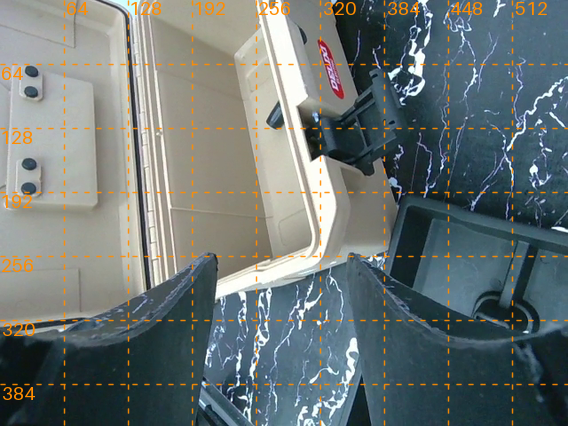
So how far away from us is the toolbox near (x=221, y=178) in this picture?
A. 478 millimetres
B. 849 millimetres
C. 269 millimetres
A
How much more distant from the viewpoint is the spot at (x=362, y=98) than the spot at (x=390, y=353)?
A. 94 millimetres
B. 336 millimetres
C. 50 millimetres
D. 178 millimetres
D
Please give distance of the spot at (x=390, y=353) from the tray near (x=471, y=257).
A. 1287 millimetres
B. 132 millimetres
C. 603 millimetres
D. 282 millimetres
D
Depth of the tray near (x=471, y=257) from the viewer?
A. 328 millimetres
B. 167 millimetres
A
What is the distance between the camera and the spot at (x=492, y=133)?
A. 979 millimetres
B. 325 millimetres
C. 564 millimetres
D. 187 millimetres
B
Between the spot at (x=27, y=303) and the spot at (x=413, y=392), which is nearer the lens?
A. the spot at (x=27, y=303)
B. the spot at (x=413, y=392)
B
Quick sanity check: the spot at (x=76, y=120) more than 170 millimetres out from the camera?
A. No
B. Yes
B
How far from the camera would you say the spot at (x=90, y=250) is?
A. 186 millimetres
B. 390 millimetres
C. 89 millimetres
B
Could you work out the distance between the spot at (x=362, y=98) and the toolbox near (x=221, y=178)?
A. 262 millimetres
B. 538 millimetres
A
